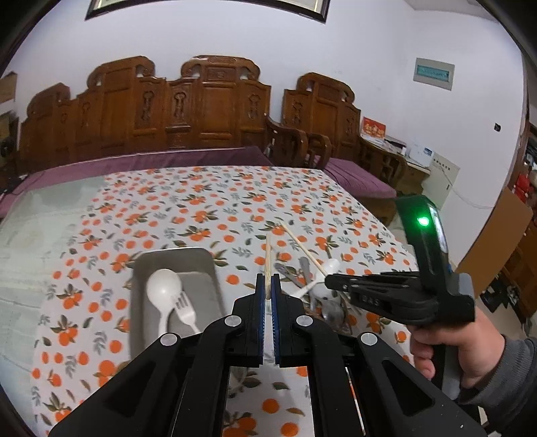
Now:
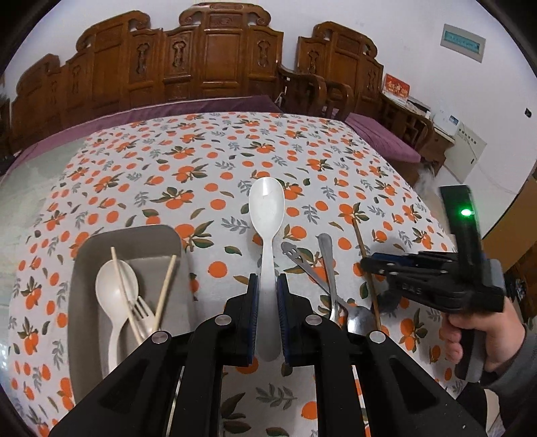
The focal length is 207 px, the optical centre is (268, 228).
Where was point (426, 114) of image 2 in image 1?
[402, 150]
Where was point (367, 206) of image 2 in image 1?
[337, 237]
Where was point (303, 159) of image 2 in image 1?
[288, 205]
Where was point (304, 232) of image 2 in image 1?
[289, 256]
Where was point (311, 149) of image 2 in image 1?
[295, 197]
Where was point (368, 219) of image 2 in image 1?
[337, 246]
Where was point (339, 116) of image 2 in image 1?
[319, 163]
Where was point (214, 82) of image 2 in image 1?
[210, 133]
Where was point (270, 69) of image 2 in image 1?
[259, 121]
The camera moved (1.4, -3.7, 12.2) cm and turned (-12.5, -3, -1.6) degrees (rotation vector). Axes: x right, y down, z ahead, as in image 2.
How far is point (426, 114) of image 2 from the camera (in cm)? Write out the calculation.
Match in image 1: (402, 150)
Lens distortion: too large to triangulate
Estimated depth ~ 113.4 cm
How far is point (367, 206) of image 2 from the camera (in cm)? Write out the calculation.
Match in image 1: (337, 237)
Lens distortion: too large to triangulate
Estimated depth ~ 33.9 cm
